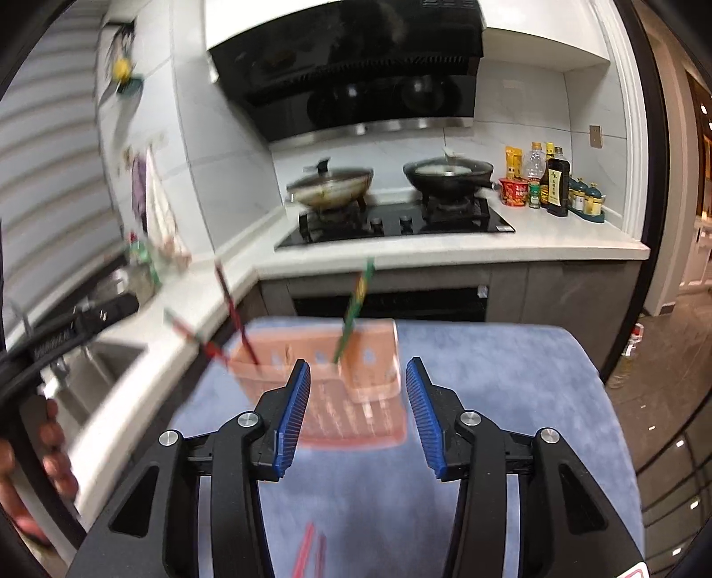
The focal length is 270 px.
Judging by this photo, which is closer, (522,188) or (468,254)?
(468,254)

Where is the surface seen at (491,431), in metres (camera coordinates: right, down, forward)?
(0.038, 0.038, 0.065)

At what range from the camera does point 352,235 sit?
84.3 cm

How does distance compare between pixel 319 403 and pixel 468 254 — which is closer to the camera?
pixel 319 403

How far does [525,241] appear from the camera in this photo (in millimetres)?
651

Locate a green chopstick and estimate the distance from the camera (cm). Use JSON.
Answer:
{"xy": [354, 311], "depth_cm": 27.0}

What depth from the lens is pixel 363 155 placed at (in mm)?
1090

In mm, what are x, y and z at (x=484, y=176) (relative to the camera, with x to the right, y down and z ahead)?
(397, -383, 739)

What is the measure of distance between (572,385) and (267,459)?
0.42 metres

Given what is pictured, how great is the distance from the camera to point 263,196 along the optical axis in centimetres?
108.9

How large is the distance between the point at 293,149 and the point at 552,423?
1.32 meters

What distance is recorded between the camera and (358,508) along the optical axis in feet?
0.79

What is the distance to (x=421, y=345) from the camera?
18.03 inches

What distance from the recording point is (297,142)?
1048 mm

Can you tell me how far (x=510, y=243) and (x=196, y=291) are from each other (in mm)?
889

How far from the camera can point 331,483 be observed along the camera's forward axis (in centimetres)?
27.2

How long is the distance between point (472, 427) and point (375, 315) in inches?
29.81

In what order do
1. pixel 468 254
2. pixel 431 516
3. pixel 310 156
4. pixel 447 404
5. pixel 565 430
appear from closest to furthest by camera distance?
pixel 447 404, pixel 431 516, pixel 565 430, pixel 468 254, pixel 310 156
